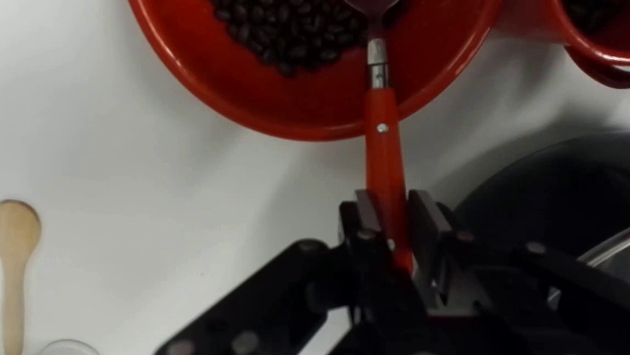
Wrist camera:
**Question:** Find the wooden spoon and give the pixel.
**Answer:** (x=15, y=236)

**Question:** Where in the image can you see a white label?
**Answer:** I can't tell, because I don't see any white label.

**Question:** At which pixel can you see any dark beans, and how far away, in centimetres?
**Answer:** (x=289, y=23), 21.6 cm

**Question:** Need depth of the spot at (x=158, y=342) from the camera. (in centimetres)
**Answer:** about 29.3 cm

**Question:** Can you see the red handle? Return a boolean.
**Answer:** true

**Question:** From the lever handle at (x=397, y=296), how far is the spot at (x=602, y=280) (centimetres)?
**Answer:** I can't find the lever handle in this picture.

**Question:** I'd like the distance from the camera to the spot at (x=84, y=120). (in centimetres)
**Answer:** about 23.1 cm

**Question:** Give a pixel on the wide red-orange bowl, and its distance along the optical axis in centimetres.
**Answer:** (x=305, y=110), 20.4 cm

